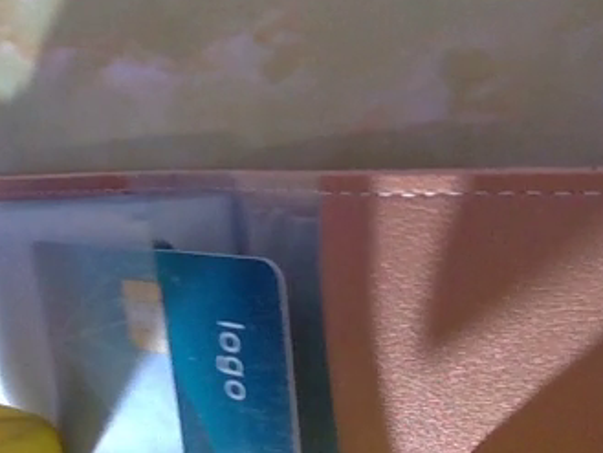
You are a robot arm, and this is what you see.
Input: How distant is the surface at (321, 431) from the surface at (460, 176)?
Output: About 4 centimetres.
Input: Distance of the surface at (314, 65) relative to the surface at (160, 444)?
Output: About 6 centimetres.
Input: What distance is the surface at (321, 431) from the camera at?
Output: About 10 centimetres.
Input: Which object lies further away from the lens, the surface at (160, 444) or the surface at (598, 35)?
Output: The surface at (160, 444).
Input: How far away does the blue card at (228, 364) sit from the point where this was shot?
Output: About 10 centimetres.
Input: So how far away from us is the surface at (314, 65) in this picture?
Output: About 10 centimetres.
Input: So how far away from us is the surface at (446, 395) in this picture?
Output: About 9 centimetres.
